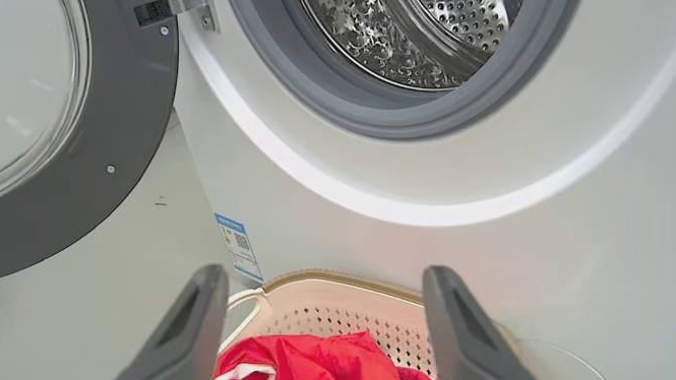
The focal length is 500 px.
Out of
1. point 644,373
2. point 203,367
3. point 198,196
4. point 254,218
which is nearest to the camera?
point 203,367

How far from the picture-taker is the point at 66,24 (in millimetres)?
460

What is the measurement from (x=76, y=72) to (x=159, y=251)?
532mm

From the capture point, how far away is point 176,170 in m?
1.231

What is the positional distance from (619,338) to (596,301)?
0.133 ft

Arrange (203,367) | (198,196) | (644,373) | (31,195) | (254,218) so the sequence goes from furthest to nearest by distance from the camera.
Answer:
1. (198,196)
2. (254,218)
3. (31,195)
4. (644,373)
5. (203,367)

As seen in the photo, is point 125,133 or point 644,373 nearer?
point 644,373

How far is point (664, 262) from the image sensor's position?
1.171ft

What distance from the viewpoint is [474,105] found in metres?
0.411

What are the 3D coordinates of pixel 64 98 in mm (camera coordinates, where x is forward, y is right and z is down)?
(475, -263, -89)

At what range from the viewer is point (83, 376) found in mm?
681

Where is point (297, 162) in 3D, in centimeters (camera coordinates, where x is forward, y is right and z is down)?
(56.9, -4.9, -3.2)

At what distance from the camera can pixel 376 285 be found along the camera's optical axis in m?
0.552

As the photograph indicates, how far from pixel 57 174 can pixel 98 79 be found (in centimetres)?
10.2

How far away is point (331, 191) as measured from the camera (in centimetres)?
54.7

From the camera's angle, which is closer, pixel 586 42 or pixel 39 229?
pixel 586 42

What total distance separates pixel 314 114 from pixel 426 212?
0.503 feet

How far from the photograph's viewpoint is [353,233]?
54.8cm

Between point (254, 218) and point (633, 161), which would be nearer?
point (633, 161)

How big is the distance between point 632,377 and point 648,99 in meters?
0.241

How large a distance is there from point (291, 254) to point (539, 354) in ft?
1.051

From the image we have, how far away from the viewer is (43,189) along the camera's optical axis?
484mm

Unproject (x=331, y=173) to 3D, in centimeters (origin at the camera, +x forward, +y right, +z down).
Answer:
(54.8, -1.0, -1.9)
